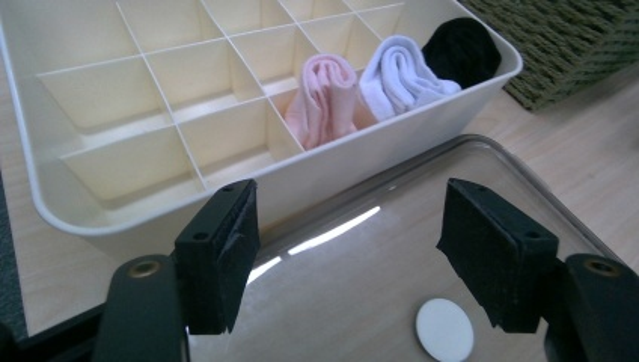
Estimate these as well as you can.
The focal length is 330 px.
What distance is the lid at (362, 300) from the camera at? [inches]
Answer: From the viewpoint of this photo, the lid at (362, 300) is 7.8 inches away.
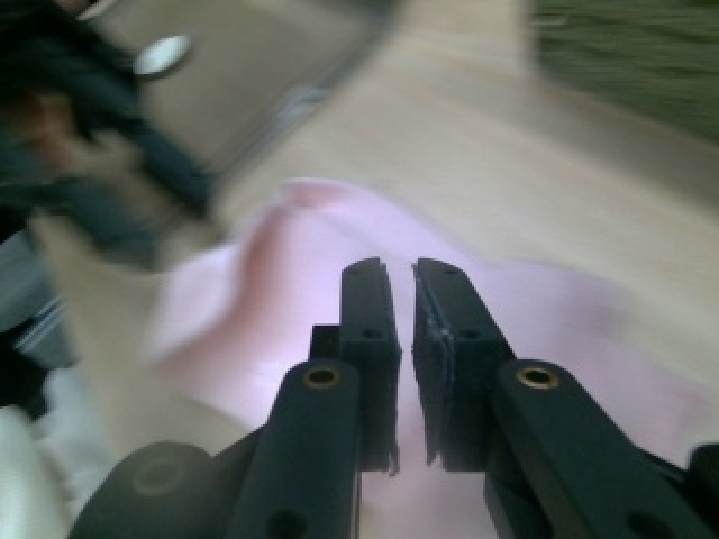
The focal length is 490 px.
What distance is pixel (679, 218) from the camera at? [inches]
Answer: From the viewpoint of this photo, pixel (679, 218) is 5.9 inches away.
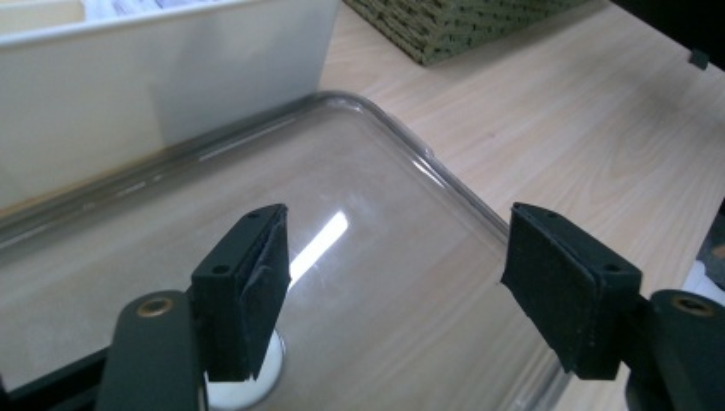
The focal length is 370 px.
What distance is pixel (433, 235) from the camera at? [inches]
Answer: From the viewpoint of this photo, pixel (433, 235) is 8.0 inches away.
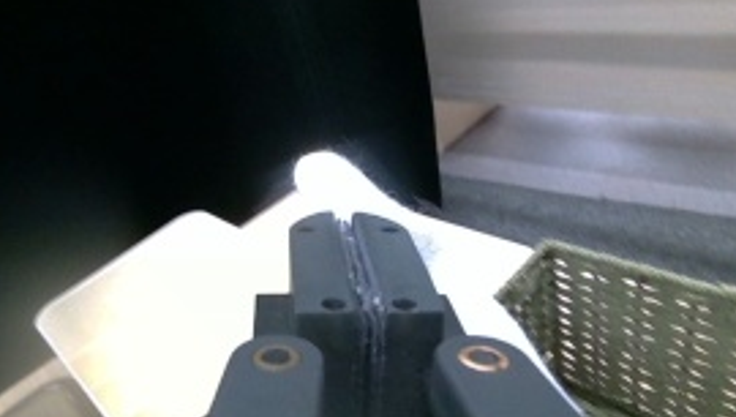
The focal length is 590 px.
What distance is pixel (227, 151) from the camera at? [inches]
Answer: From the viewpoint of this photo, pixel (227, 151) is 63.7 inches away.
